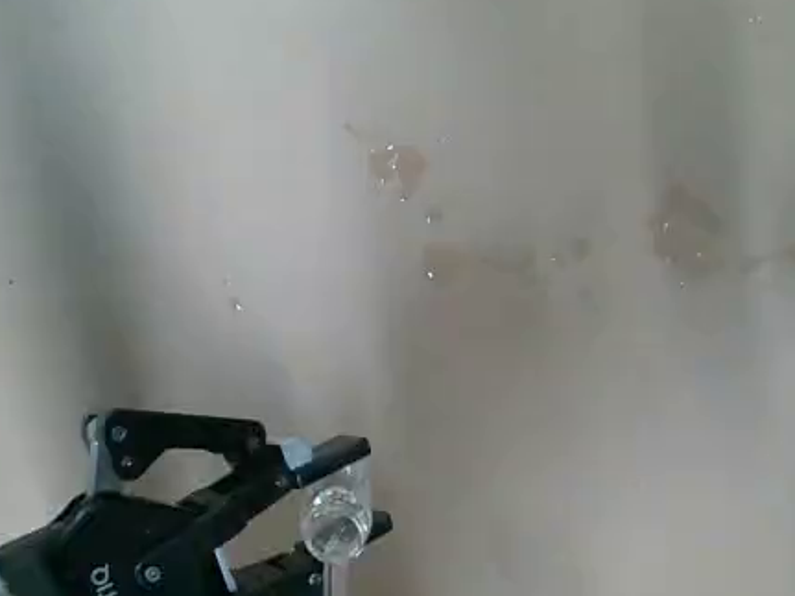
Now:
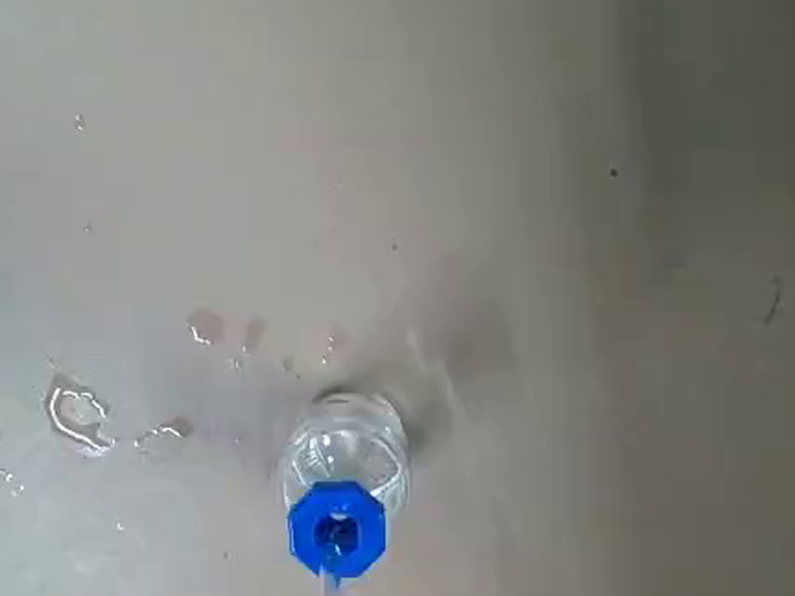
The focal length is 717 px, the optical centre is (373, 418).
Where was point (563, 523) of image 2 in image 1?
out of view
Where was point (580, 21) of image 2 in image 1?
out of view
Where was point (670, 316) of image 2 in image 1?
out of view
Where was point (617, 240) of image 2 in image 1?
out of view
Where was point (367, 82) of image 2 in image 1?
out of view
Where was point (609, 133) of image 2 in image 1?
out of view
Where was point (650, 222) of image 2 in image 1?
out of view
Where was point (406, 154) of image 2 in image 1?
out of view
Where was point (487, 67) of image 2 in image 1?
out of view
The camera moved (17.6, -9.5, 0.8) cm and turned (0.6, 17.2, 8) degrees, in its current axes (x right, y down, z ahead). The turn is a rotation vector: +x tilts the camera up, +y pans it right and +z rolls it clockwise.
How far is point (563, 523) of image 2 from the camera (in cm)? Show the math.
In image 1: out of view, so can't triangulate
Depth ≈ 36.6 cm
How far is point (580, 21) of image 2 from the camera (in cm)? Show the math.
In image 1: out of view, so can't triangulate
Depth ≈ 30.3 cm
